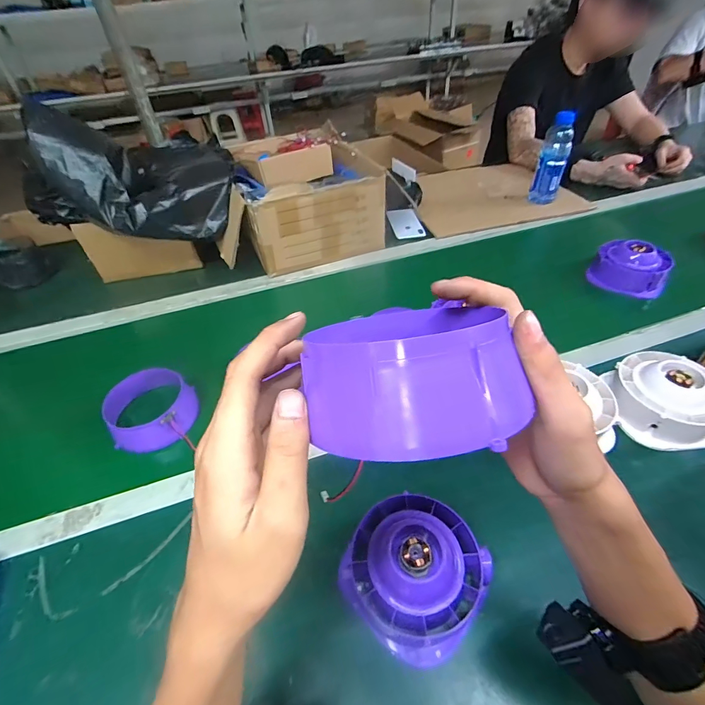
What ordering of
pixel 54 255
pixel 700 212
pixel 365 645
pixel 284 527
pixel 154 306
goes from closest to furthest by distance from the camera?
pixel 284 527, pixel 365 645, pixel 154 306, pixel 54 255, pixel 700 212

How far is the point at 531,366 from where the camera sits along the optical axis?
0.179 meters

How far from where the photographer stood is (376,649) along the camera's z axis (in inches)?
14.70

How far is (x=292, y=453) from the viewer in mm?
173

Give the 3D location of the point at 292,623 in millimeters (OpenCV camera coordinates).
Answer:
(-62, 278, 378)

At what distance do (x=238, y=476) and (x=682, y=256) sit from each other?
4.137 feet

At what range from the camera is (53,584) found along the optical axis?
411mm

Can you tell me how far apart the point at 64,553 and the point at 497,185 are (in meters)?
1.274

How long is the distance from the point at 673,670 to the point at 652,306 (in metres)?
1.138

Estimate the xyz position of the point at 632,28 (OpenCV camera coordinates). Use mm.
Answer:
(789, -913, 1043)

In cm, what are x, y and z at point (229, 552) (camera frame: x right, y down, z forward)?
(-5.4, 8.8, 16.3)

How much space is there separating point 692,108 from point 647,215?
703 millimetres

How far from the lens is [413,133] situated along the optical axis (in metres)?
2.453

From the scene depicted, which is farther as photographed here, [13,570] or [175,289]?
[175,289]

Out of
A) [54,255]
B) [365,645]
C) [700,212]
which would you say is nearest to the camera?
[365,645]

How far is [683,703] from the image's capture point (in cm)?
25.4

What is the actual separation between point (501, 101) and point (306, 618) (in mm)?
1718

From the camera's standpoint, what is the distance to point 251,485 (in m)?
0.172

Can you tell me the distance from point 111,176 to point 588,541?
83.6cm

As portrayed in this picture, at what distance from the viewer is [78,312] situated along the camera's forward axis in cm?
87.7

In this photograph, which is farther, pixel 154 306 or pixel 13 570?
pixel 154 306

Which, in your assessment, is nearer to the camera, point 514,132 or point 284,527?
point 284,527

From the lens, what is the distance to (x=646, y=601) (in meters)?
0.225
